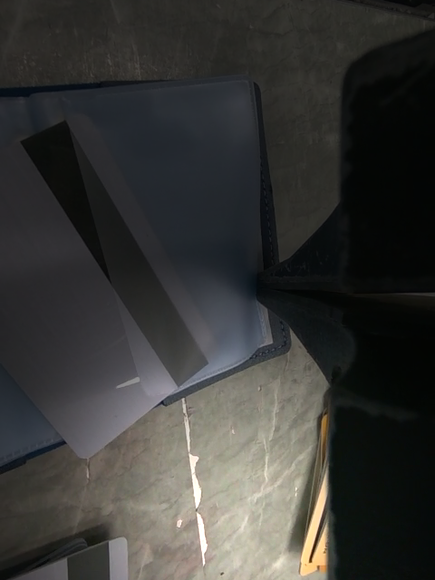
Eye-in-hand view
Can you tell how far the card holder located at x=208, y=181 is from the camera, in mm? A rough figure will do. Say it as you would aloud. one hundred twenty-four millimetres
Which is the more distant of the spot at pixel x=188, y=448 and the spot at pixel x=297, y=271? the spot at pixel x=188, y=448
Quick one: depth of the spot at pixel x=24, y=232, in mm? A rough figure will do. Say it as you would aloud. one hundred two millimetres
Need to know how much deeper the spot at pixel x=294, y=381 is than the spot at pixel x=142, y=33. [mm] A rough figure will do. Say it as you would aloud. fifty-five millimetres
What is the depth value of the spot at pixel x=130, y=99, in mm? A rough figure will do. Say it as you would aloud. one hundred nine millimetres
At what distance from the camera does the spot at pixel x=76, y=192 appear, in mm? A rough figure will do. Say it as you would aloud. one hundred five millimetres
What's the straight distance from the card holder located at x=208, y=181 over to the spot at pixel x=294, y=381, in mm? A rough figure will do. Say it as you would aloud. ninety-five millimetres
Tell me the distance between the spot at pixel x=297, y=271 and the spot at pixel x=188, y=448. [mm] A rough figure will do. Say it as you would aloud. eighty-seven millimetres
